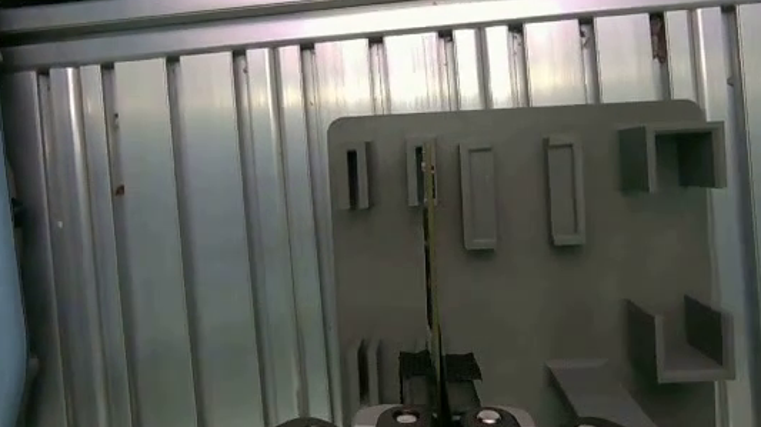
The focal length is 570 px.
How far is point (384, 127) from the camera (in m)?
0.314
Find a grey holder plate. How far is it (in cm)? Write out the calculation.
Position in the image: (576, 252)
Endpoints: (338, 290), (710, 277)
Apparent size = √((710 - 338)² + (290 - 277)²) = 372 px
Actual size ≈ 20.6 cm
Distance = focal length × actual size / apparent size = 570 × 20.6 / 372 = 31.6 cm
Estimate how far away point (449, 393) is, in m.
0.135
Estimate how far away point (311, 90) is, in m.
0.330
